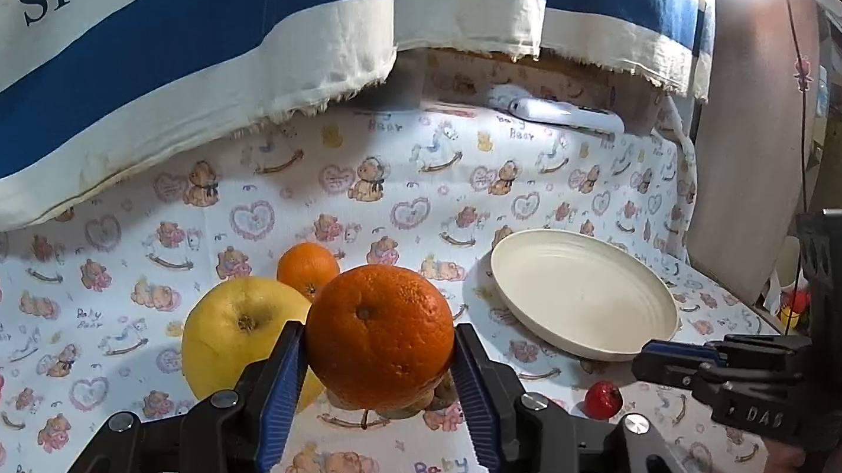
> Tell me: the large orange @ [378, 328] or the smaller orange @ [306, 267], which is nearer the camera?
The large orange
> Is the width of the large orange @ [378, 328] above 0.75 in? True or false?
True
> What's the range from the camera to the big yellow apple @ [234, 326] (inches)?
6.7 in
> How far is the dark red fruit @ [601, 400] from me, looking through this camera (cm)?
18.4 cm
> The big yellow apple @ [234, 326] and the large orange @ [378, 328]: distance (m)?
0.101 m
